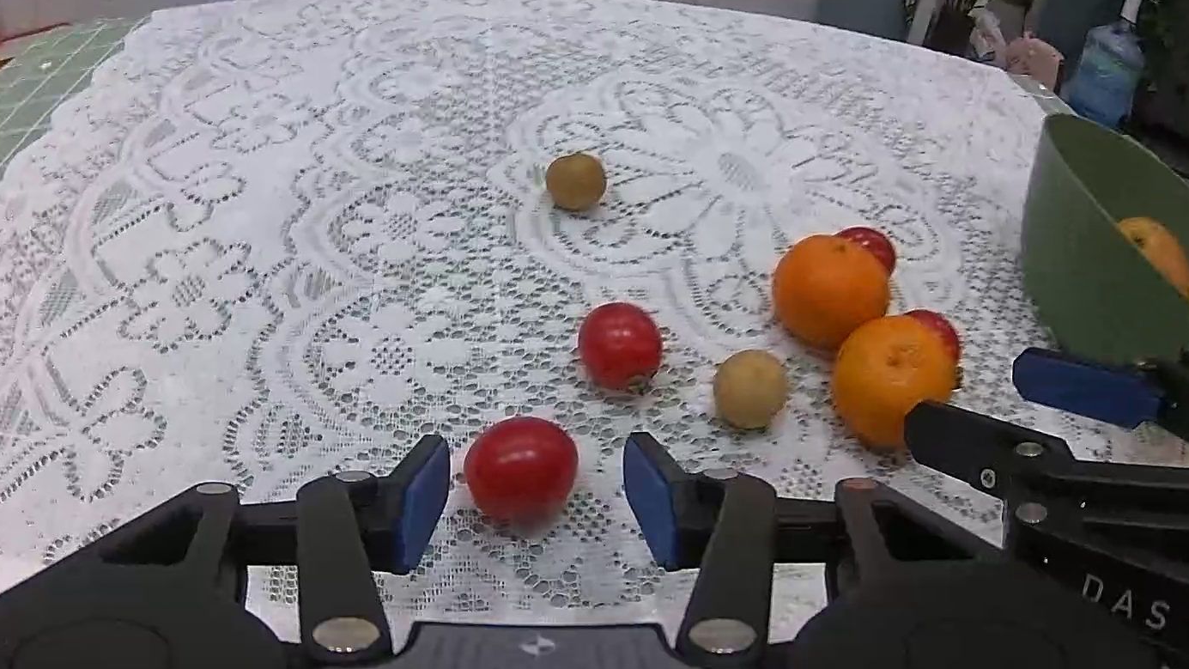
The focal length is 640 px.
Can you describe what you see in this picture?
Several small round red, orange and tan fruits sit on a white lace tablecloth in front of a black gripper with blue pads, with a green container at the right.
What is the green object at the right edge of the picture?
A green bowl or bucket
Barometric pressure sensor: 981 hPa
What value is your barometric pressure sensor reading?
My barometric pressure sensor reads 981 hPa.
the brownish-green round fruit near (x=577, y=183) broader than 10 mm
Yes.
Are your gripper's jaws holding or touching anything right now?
No, nothing is clearly held
